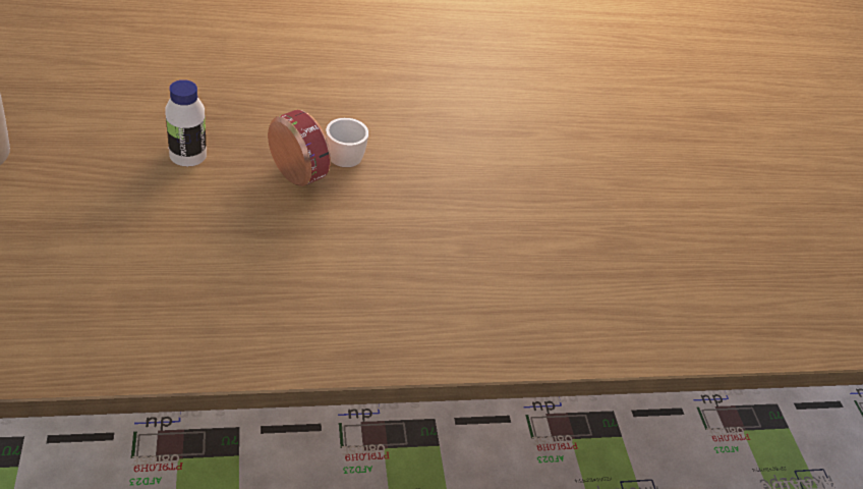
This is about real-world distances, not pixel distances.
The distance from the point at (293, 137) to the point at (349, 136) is 4.8 inches.
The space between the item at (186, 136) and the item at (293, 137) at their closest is 2.8 inches.
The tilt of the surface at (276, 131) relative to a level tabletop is 90°.
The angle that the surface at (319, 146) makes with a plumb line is 38°.
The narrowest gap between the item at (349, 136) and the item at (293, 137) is 1.1 inches.
